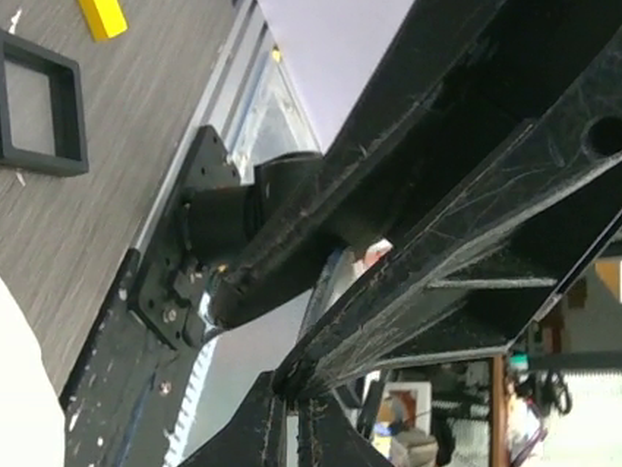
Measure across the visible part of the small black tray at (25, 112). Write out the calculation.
True size ≈ 7.2 cm
Opposite edges: (19, 38), (30, 169)
Size in the image = √((30 - 19)² + (169 - 38)²) = 131 px
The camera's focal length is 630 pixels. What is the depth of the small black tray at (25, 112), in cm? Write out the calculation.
Distance = focal length × true size / size in the image = 630 × 7.2 / 131 = 34.6 cm
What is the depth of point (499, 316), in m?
0.168
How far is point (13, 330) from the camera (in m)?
0.337
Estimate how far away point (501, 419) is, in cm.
291.6
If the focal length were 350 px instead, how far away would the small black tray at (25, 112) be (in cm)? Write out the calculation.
Distance = focal length × true size / size in the image = 350 × 7.2 / 131 = 19.2 cm
